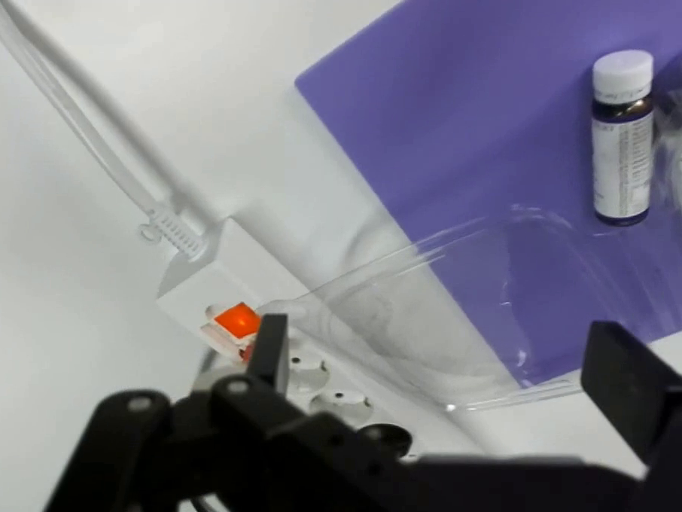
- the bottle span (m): 0.086
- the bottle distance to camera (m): 0.250
